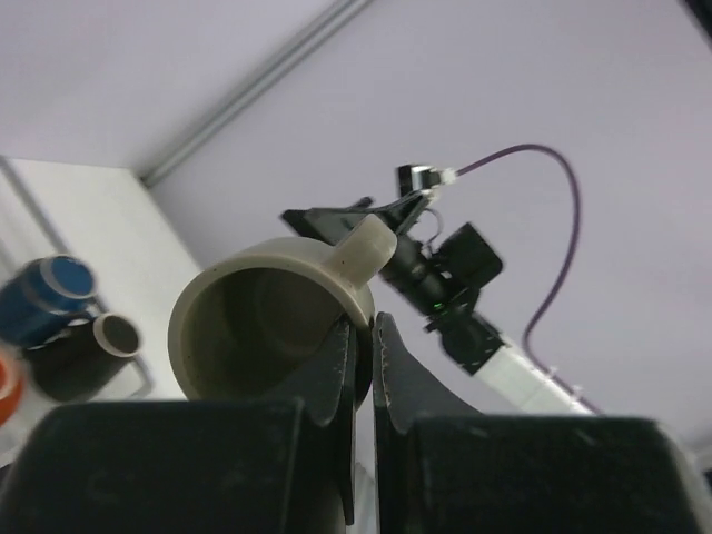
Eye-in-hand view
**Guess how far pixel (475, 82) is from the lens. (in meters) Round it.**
0.75

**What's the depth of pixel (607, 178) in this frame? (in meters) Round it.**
0.73

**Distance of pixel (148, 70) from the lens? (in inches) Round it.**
24

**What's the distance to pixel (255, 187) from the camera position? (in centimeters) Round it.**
86

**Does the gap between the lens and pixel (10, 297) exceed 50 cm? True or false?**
false

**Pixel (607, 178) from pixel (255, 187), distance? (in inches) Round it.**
25

